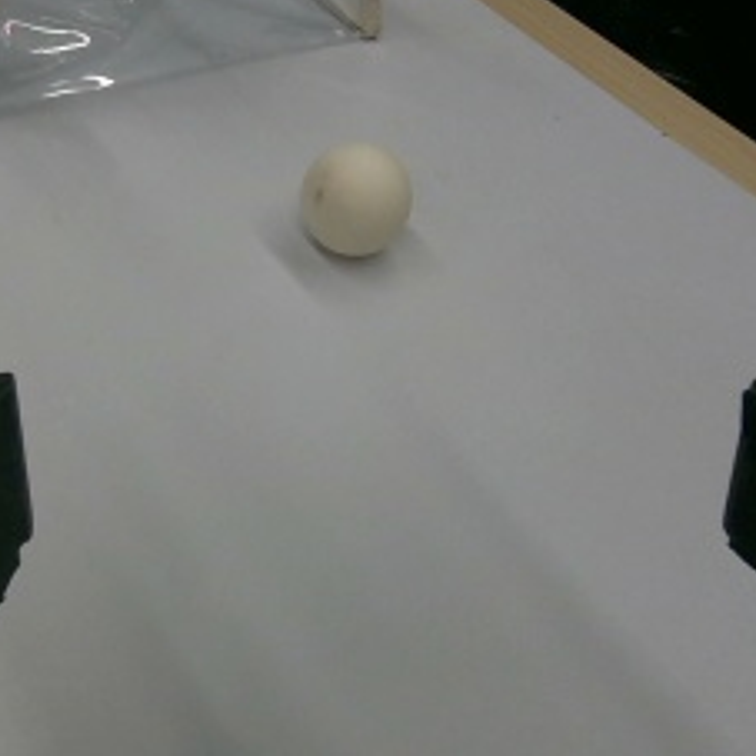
What distance separates the cream ball at (354, 198) from the camera? Roughly is fine. Answer: around 24 centimetres
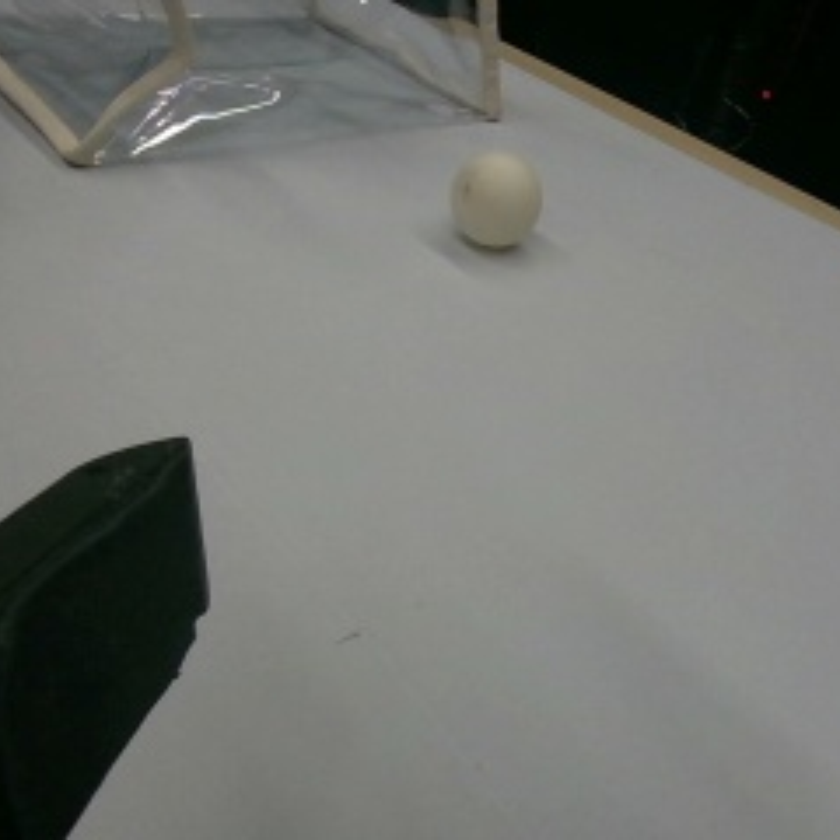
What distance separates the ball at (498, 197) from the camera? Roughly is fine. Answer: around 31 centimetres
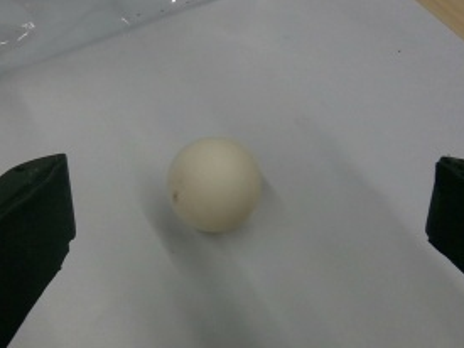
What distance separates the small cream-white ball at (215, 184) from the camera? Roughly is fine. Answer: around 14 centimetres
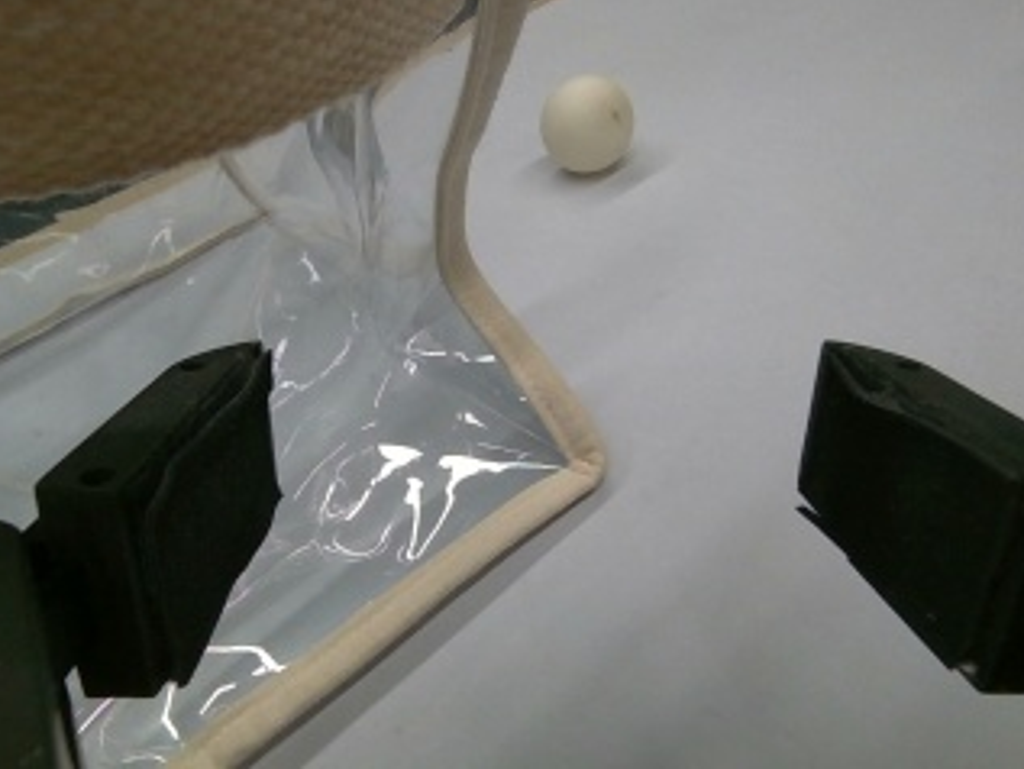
What distance separates the ball at (589, 127) from the camera? Roughly is fine. Answer: around 29 centimetres
